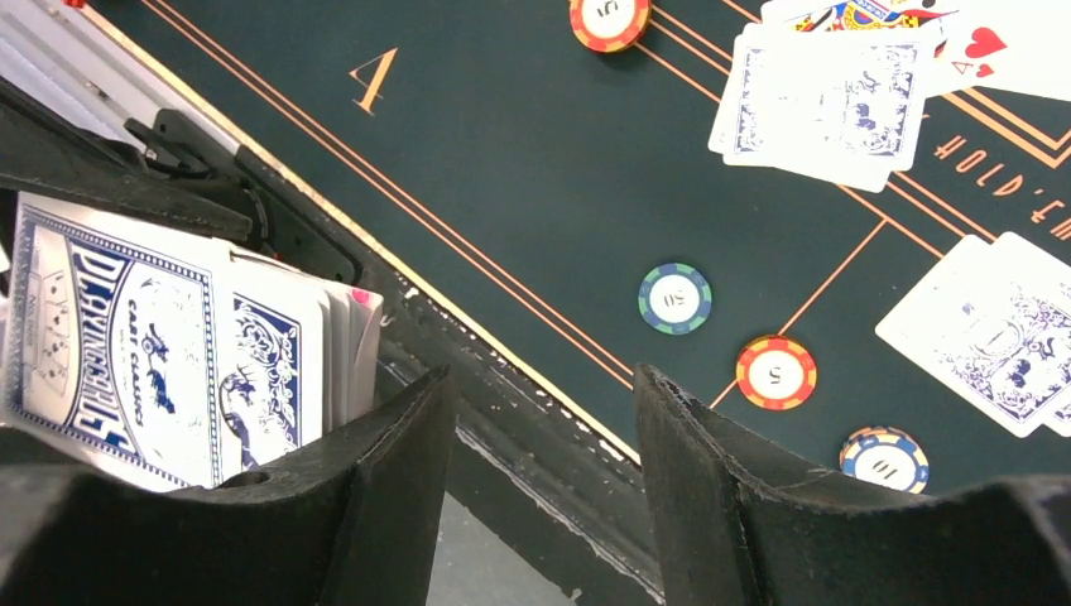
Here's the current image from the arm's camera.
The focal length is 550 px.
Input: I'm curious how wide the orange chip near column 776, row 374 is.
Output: 41 mm, roughly.
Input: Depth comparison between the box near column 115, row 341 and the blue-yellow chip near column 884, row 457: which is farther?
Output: The blue-yellow chip is more distant.
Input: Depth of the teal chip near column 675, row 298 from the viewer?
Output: The camera is 305 mm from the teal chip near column 675, row 298.
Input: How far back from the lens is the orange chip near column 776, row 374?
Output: Its depth is about 292 mm.
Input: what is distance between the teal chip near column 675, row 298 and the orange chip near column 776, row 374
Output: That's roughly 67 mm.
